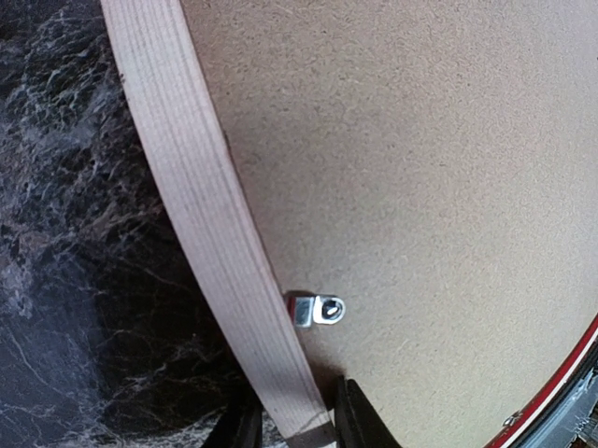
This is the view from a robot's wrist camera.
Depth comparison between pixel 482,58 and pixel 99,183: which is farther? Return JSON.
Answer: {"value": "pixel 482,58"}
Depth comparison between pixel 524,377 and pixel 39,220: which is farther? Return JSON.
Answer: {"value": "pixel 524,377"}
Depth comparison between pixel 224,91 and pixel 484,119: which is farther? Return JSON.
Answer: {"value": "pixel 484,119"}
